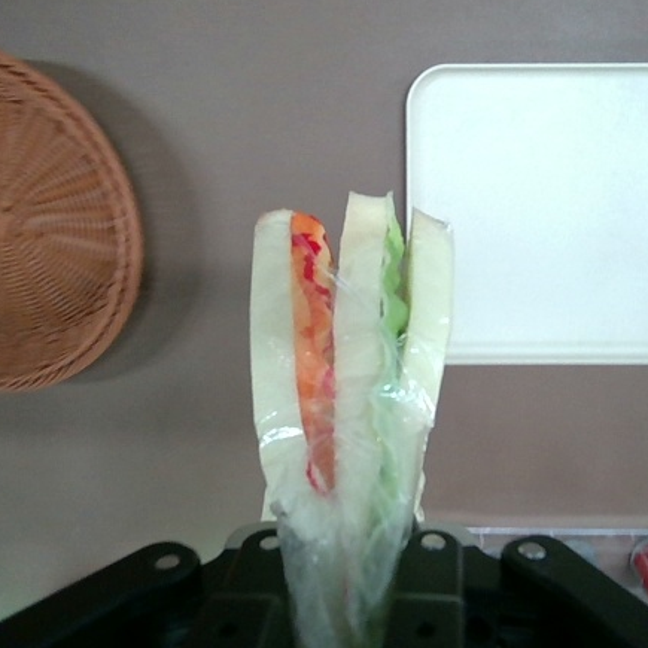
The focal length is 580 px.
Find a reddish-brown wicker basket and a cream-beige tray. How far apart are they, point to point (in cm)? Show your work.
Reddish-brown wicker basket: at (11, 215), depth ≈ 51.4 cm
Cream-beige tray: at (620, 209), depth ≈ 51.7 cm
Difference in the image plane ≈ 54.6 cm
Depth difference = 51.7 - 51.4 = 0.3 cm
Total distance = √(difference in the image plane² + depth difference²) = √(54.6² + 0.3²) = 54.6 cm
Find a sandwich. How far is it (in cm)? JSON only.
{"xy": [349, 394], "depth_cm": 13.7}
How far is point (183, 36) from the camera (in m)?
0.487
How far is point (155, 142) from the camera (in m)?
0.510
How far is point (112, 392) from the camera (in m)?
0.577
